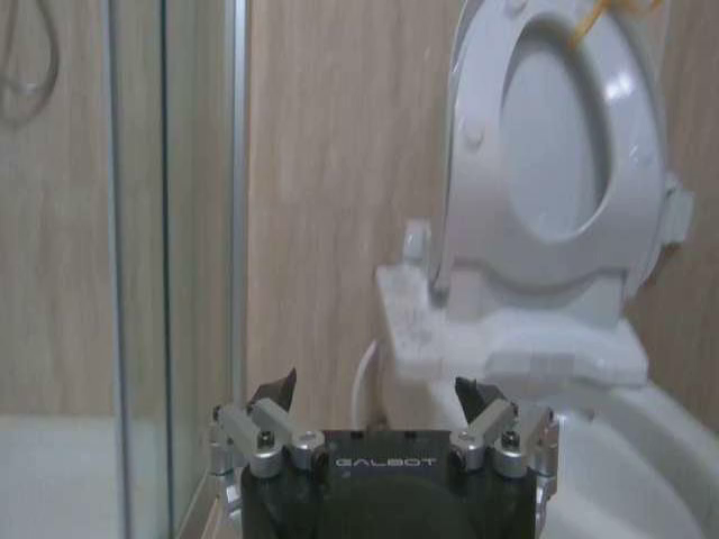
Depth-wise, how much farther is the point at 371,218 than the point at 448,194 (m)? Number only. Answer: 0.360
Depth-wise, how much farther is the point at 644,341 than the point at 691,459 (m)? Number only. Answer: 0.514
Depth-wise, how much farther is the point at 245,310 than the point at 140,493 (m)? Number only. Answer: 0.382
How far back from the lens is the point at 602,340 (m)? Number only. Answer: 0.663
